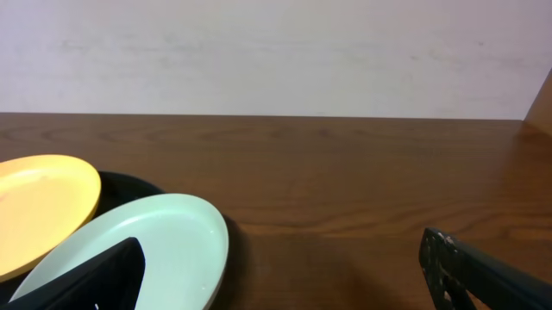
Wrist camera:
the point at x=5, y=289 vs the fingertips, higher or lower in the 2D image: lower
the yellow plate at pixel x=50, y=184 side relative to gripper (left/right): left
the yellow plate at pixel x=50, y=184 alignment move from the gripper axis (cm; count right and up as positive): [-29, -11]
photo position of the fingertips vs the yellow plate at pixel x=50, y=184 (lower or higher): lower
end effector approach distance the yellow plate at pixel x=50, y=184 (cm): 24
